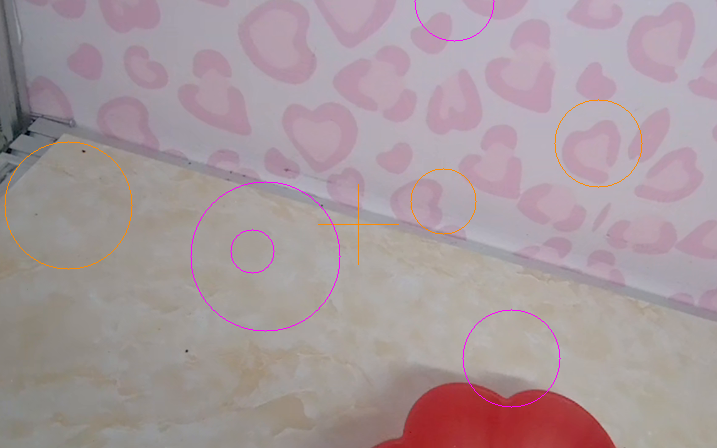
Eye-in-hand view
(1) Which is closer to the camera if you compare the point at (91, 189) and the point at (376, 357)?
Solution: The point at (376, 357)
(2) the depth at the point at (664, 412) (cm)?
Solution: 47.9 centimetres
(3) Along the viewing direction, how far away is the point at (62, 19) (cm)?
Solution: 55.2 centimetres
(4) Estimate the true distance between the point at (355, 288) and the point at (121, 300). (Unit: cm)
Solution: 18.4 centimetres
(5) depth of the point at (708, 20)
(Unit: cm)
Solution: 45.4 centimetres
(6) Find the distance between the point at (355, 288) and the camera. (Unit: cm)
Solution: 51.0 centimetres
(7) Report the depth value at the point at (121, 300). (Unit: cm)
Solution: 45.4 centimetres
